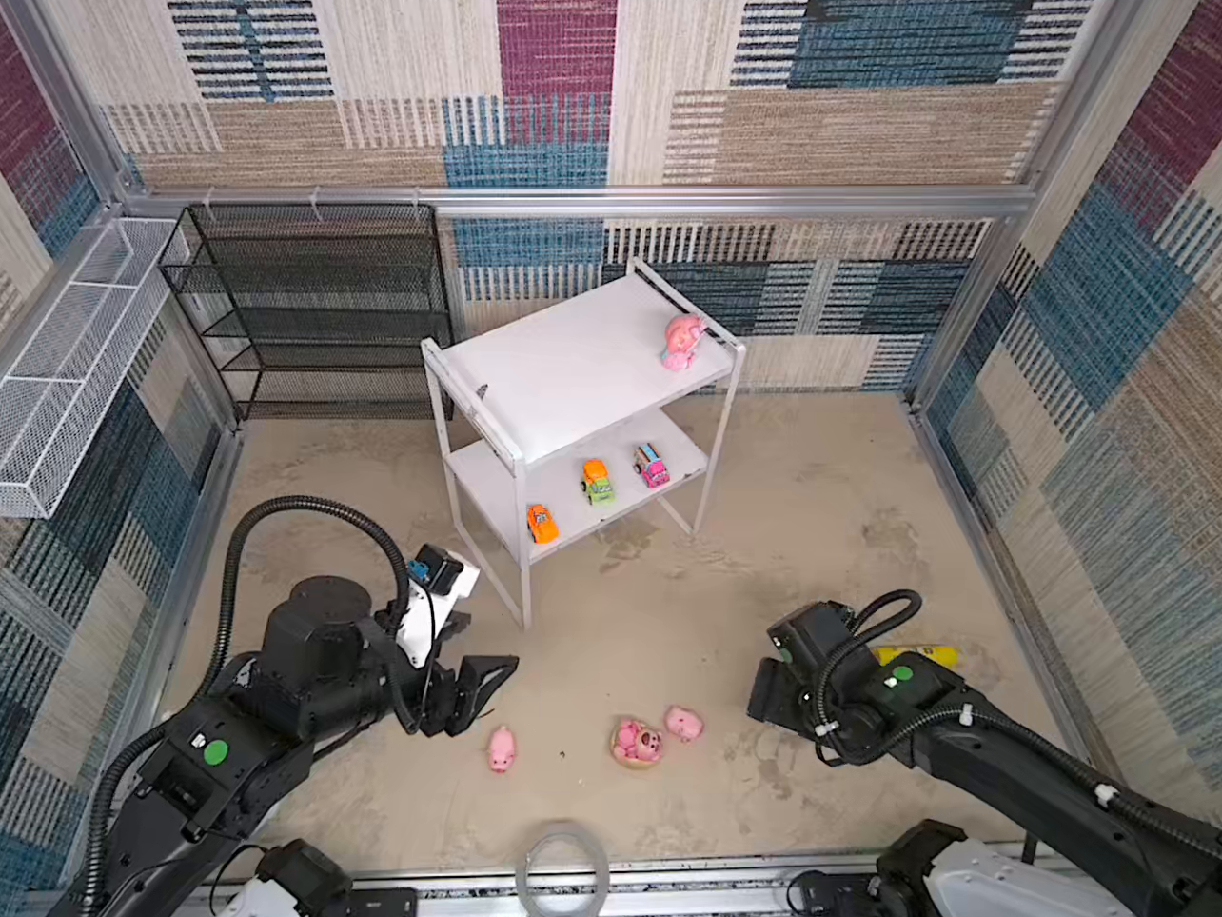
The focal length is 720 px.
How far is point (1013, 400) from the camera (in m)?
1.033
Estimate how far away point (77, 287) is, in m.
0.831
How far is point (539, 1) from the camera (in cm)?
78.8
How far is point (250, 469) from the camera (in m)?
1.163
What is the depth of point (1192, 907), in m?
0.410
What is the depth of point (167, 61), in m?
0.831
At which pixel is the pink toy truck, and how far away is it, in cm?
(655, 474), 89.8 cm
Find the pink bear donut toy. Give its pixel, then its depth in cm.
(636, 745), 83.7 cm
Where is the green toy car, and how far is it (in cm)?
(596, 482), 88.2 cm
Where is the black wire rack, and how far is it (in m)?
(303, 308), 1.120 m
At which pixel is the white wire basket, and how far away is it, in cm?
(17, 455), 71.8 cm
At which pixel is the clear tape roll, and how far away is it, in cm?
(589, 842), 77.5 cm
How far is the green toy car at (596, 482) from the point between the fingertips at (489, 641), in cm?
27.6
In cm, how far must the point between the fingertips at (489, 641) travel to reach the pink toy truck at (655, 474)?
32.9
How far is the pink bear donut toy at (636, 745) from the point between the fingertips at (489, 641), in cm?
27.4
